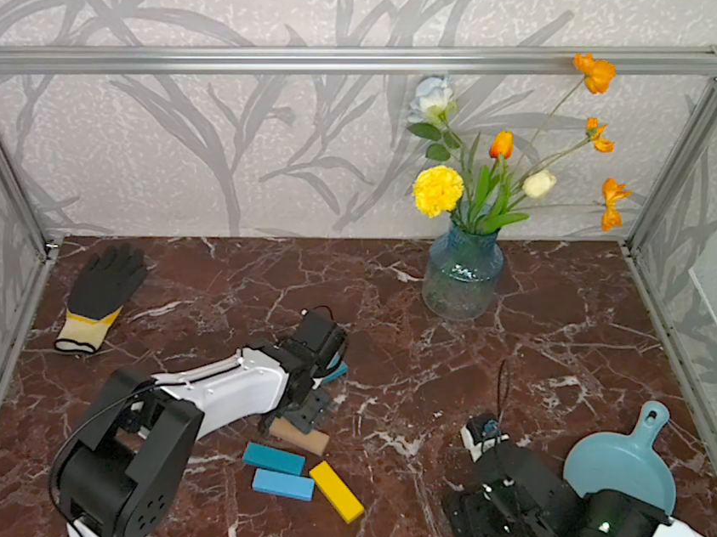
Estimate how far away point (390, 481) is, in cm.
92.4
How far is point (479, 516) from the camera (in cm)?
72.0
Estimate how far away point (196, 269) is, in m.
1.197
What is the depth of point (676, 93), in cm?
102.9
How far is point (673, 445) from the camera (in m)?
0.962
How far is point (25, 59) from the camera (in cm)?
95.9
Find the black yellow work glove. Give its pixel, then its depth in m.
(107, 281), 1.158 m
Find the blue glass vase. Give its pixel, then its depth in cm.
(461, 276), 102.7 cm
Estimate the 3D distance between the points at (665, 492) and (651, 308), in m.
0.393
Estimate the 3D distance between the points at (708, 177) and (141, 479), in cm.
104.9
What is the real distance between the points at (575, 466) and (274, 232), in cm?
68.7
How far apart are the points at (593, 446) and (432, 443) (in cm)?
23.7
